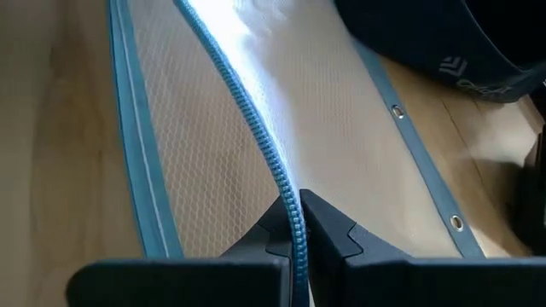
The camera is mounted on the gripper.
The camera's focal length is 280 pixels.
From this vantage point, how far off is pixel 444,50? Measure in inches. Approx. 10.0 inches.
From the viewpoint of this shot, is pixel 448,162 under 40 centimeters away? Yes.
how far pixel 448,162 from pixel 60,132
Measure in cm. Approx. 30.0 centimeters.
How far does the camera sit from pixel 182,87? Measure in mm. Approx. 176 millimeters.
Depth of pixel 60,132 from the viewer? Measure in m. Approx. 0.137 meters.
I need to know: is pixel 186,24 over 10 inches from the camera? No.
